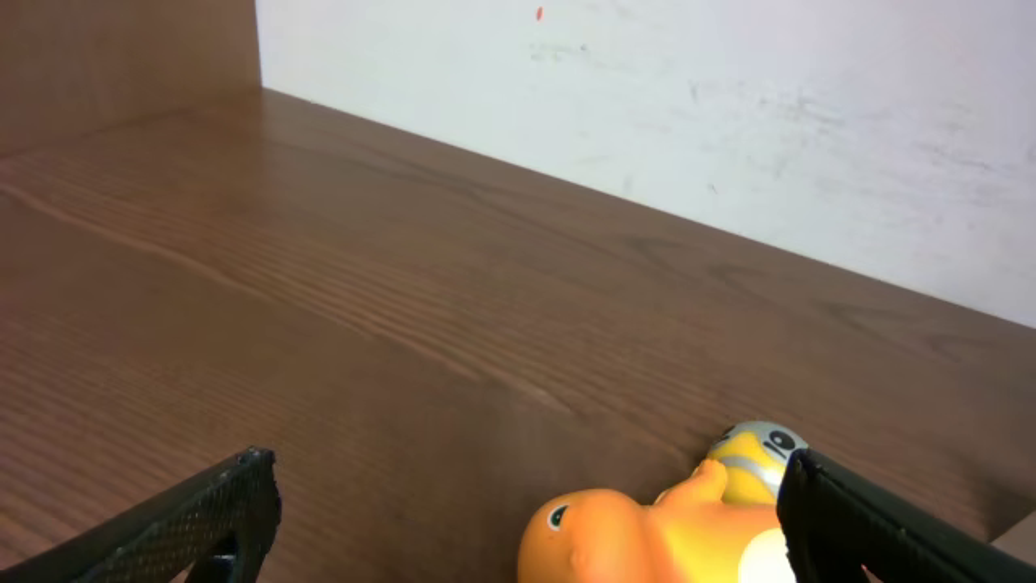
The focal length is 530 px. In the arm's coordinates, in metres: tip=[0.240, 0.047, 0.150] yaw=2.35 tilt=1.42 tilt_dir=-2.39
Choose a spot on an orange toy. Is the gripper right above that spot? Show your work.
Orange toy: at (602, 540)
Where the gripper would land: below the image
Offset right in the image ≈ 0.052 m
Offset up in the image ≈ 0.050 m
Image right, in the arm's axes = (cos(yaw), sin(yaw)) = (cos(2.35), sin(2.35)) = (-0.703, 0.711)
Image up, in the arm's axes = (-sin(yaw), cos(yaw)) = (-0.711, -0.703)
Move = offset right * image right + offset up * image up = 0.052 * (-0.703, 0.711) + 0.050 * (-0.711, -0.703) = (-0.072, 0.002) m
New position = tip + move = (0.240, 0.047) + (-0.072, 0.002) = (0.168, 0.049) m
Distance to move = sqrt((-0.072)^2 + 0.002^2) = 0.072 m
Lined up (within 0.02 m)? 0.072 >= 0.02, so no
